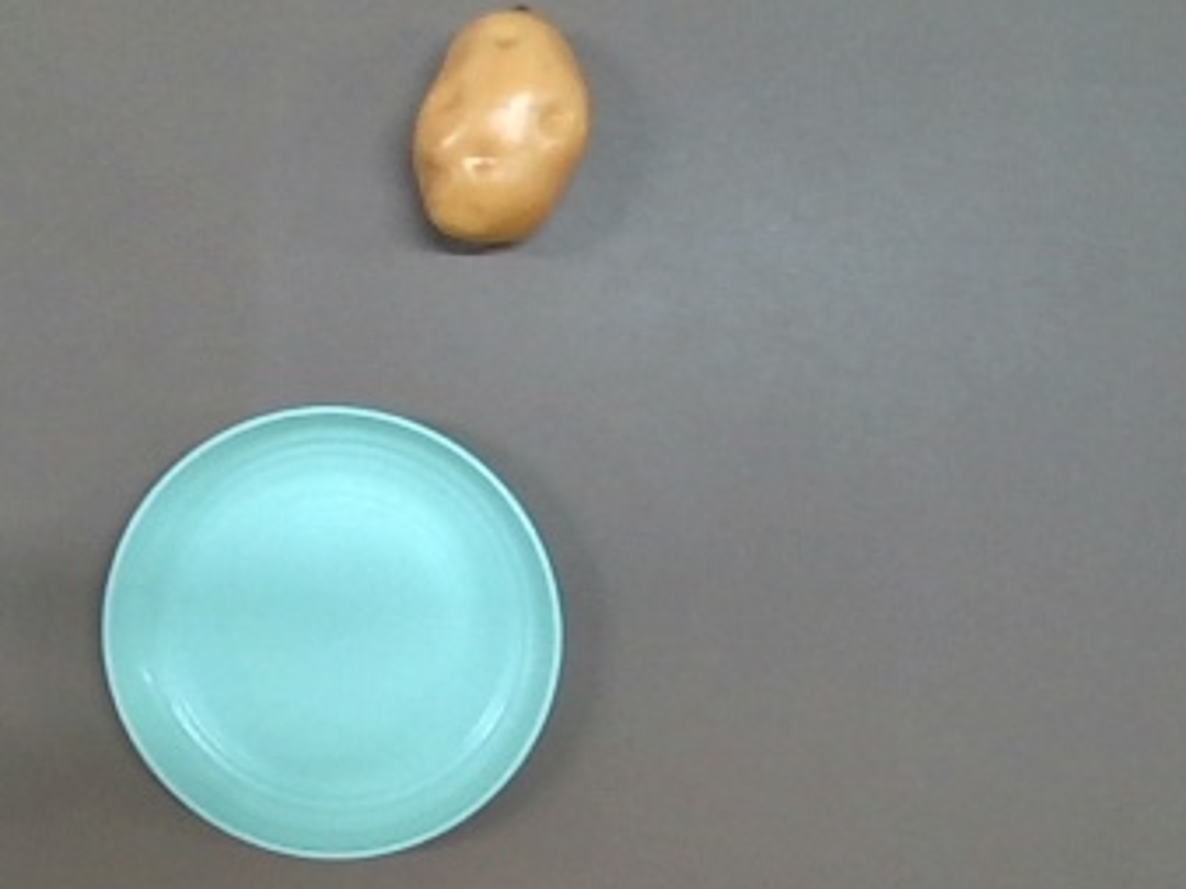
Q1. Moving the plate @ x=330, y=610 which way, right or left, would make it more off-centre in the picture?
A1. left

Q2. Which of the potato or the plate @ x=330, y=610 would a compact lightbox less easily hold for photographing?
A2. the plate

